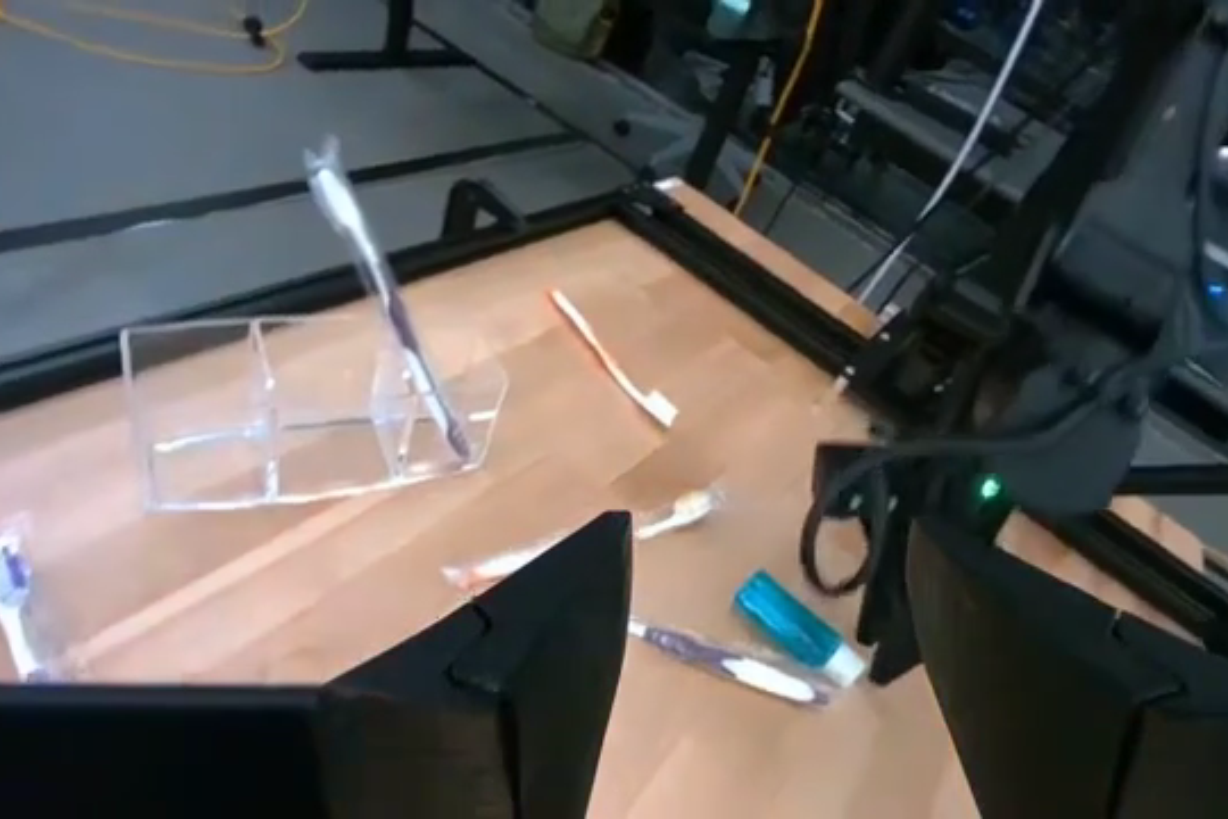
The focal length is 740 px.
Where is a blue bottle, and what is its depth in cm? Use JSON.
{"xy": [792, 626], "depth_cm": 47.5}
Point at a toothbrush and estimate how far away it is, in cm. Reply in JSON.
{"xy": [3, 572], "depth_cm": 33.7}
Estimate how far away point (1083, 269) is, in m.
0.362
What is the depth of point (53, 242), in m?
1.589
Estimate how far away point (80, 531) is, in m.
0.363
